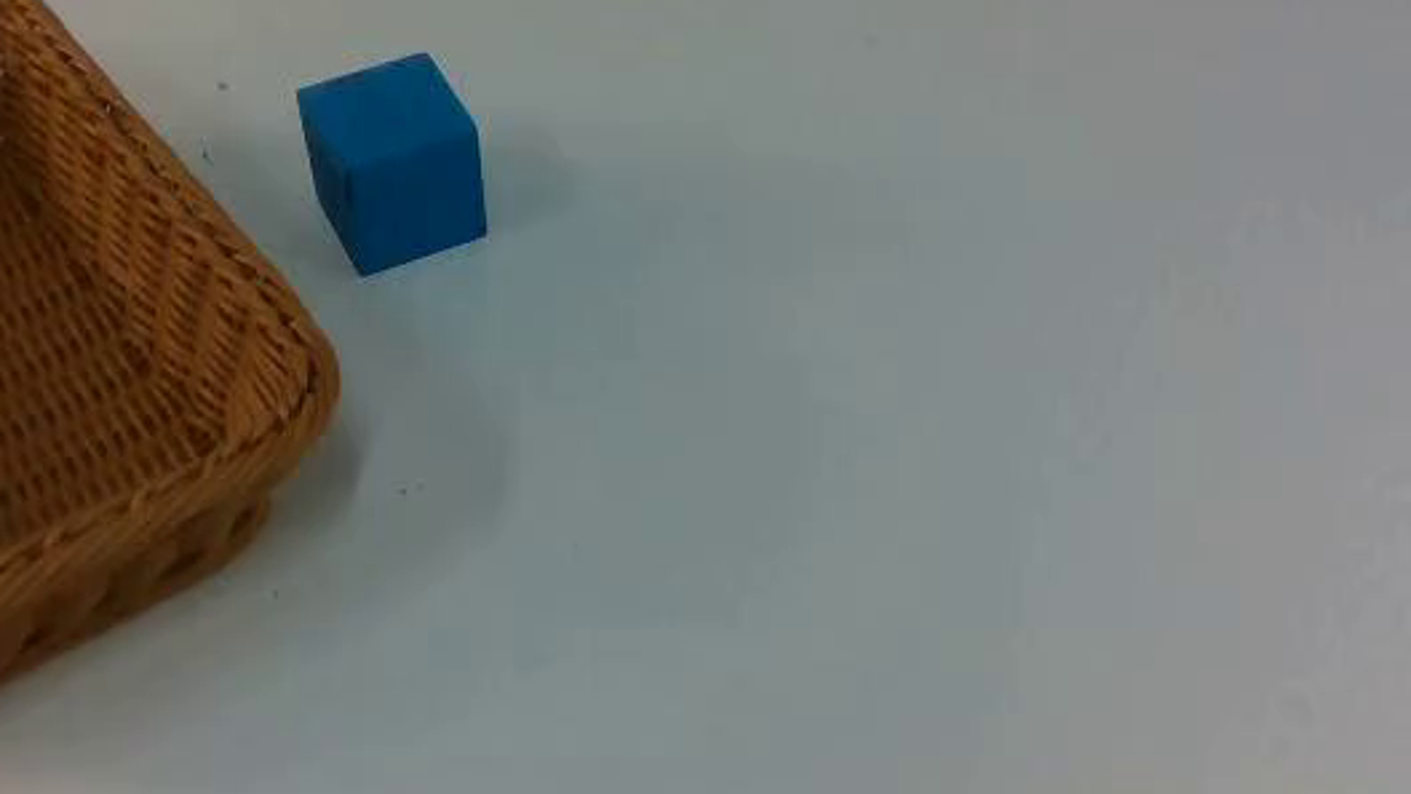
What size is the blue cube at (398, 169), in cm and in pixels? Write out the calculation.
Physical size ≈ 6.7 cm
Edges: (369, 68), (424, 255)
Apparent size = sqrt((424 - 369)^2 + (255 - 68)^2) = 195 px
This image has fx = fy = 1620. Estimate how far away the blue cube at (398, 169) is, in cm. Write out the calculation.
Depth = focal length * physical size / apparent size = 1620 * 6.7 / 195 = 55.7 cm
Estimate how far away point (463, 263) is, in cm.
58.4
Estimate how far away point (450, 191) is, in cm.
56.8
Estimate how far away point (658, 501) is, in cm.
50.7
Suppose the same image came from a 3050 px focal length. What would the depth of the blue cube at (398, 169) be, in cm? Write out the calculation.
Depth = focal length * physical size / apparent size = 3050 * 6.7 / 195 = 104.8 cm
